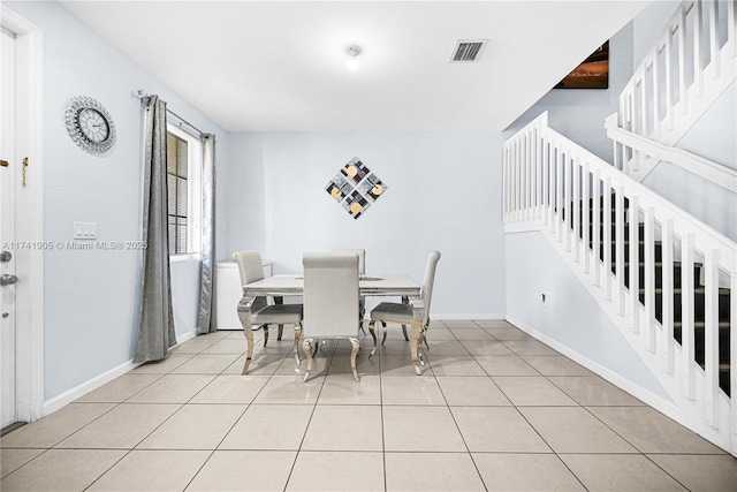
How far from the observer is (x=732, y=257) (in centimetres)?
180

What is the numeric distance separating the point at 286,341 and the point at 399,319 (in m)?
1.56

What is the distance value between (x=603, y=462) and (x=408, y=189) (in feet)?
12.5

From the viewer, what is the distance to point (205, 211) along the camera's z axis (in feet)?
13.7

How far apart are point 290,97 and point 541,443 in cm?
372

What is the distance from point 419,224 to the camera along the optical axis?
4973mm

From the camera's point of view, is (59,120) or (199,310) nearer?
(59,120)

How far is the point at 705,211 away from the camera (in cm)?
272

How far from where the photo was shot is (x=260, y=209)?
4.98 m

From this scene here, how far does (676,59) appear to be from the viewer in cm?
317

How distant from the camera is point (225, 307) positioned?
432 cm

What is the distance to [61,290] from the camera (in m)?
2.29

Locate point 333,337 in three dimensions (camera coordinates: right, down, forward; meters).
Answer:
(-0.28, 0.72, 2.74)

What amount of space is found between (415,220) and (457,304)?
1349mm

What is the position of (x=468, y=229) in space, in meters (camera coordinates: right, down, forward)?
(1.43, -0.23, 4.98)

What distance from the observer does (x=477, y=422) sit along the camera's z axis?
2098mm

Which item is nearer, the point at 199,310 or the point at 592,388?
the point at 592,388

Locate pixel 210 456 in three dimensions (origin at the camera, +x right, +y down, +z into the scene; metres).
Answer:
(-0.80, 1.07, 1.75)

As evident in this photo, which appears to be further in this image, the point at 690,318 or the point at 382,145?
the point at 382,145

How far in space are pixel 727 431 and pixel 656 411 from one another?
409 mm

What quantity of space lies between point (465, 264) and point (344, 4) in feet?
11.8

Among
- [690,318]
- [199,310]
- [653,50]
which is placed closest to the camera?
[690,318]

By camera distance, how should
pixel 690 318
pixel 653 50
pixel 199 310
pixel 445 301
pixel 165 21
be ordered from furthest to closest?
pixel 445 301, pixel 199 310, pixel 653 50, pixel 165 21, pixel 690 318
